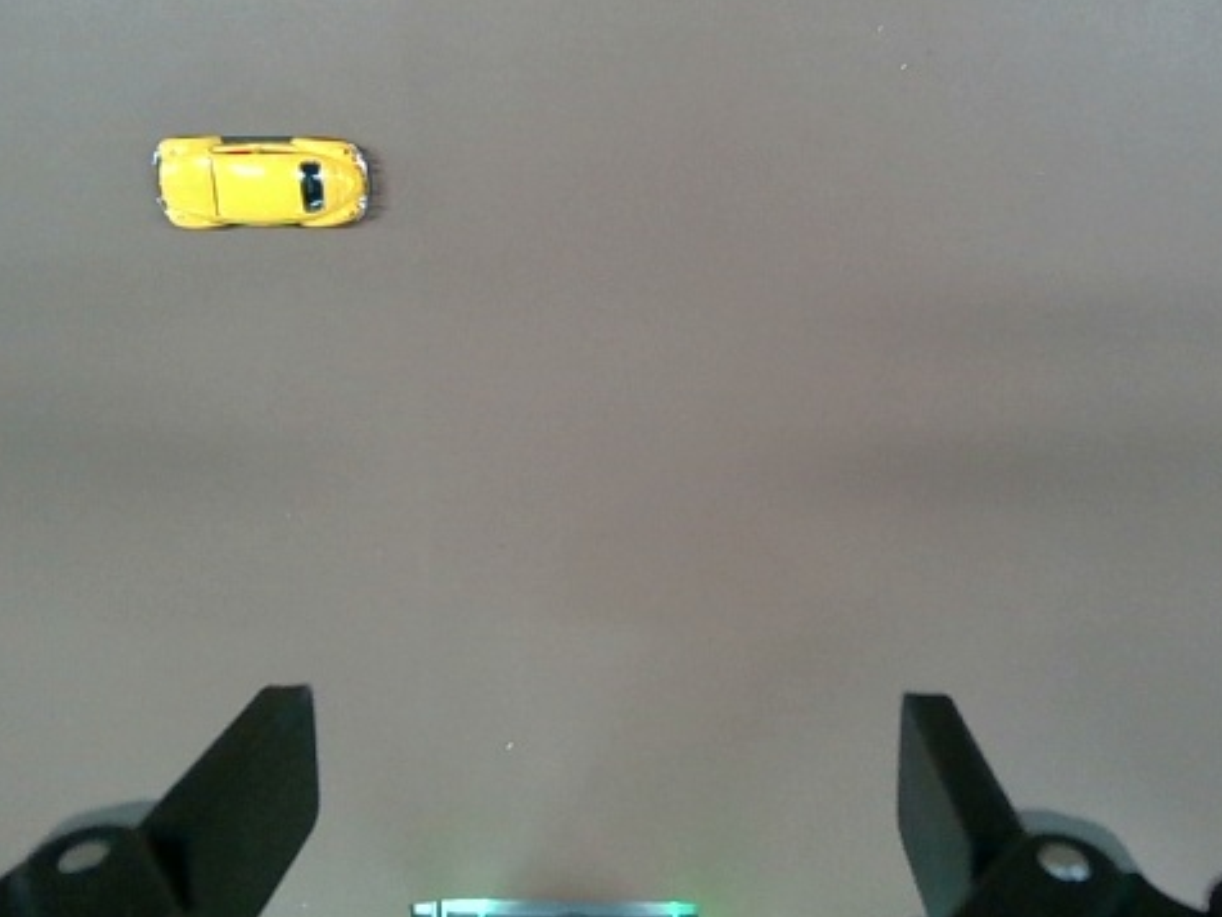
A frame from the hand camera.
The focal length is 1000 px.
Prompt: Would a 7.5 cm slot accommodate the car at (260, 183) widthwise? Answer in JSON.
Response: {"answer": true}

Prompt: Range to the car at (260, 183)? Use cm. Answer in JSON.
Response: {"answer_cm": 50.2}

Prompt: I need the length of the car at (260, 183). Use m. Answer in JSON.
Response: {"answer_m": 0.108}

